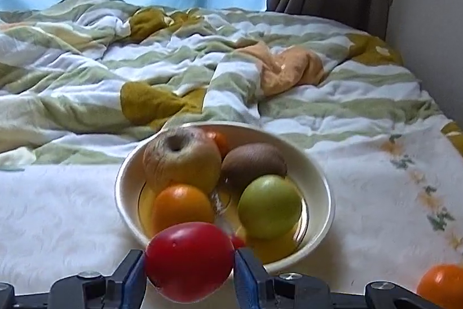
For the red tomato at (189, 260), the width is 3.1 centimetres.
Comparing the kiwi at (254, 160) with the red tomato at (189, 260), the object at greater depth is the kiwi.
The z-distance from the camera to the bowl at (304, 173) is 40.8 centimetres.
